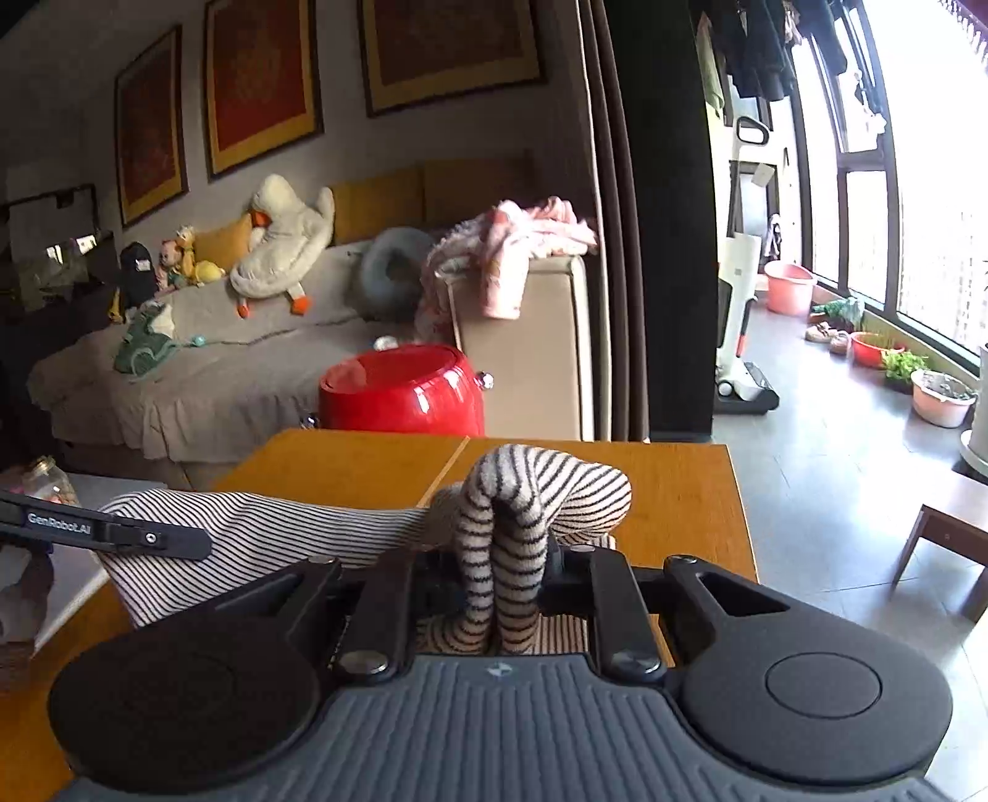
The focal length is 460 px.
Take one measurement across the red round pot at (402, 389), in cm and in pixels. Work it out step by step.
Actual span: about 25.2 cm
Edge pixels: (319, 381), (485, 389)
Span in the image = sqrt((485 - 319)^2 + (389 - 381)^2) = 166 px
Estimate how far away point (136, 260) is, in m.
1.78
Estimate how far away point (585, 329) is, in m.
0.88
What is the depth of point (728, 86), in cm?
224.8
